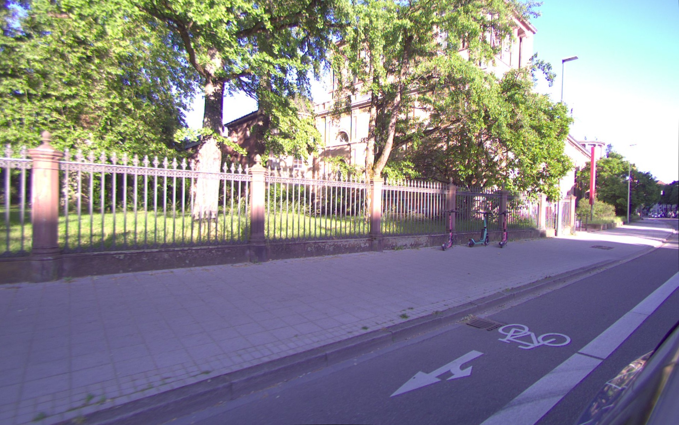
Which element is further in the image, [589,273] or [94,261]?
[589,273]

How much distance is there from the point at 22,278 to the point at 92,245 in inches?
43.5

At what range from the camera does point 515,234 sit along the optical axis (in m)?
14.9

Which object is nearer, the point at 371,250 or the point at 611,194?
the point at 371,250

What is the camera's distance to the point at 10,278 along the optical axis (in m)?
5.35

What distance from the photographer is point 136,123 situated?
2255 centimetres

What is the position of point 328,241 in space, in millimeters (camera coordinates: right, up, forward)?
(-177, -811, 8959)

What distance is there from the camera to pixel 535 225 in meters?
16.7

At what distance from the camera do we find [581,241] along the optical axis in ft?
49.9

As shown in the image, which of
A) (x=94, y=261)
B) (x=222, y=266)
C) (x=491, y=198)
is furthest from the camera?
(x=491, y=198)

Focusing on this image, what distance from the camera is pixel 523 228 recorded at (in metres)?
15.4

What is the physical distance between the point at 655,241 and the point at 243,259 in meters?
19.0

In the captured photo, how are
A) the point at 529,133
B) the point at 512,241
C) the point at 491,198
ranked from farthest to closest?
the point at 491,198 → the point at 529,133 → the point at 512,241

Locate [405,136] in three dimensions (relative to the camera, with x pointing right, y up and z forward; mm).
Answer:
(2890, 2830, 14471)

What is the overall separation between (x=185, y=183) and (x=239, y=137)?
32.7m

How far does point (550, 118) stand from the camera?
14726mm

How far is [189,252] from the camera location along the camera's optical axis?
692cm

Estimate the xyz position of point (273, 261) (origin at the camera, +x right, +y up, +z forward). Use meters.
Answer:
(-1.35, -1.12, 7.70)

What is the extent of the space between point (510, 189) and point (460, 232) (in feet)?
15.1

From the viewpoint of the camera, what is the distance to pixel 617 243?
1485 centimetres

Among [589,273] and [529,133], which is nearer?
[589,273]

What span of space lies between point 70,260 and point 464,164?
18.0 meters

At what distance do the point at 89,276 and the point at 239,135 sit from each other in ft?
111
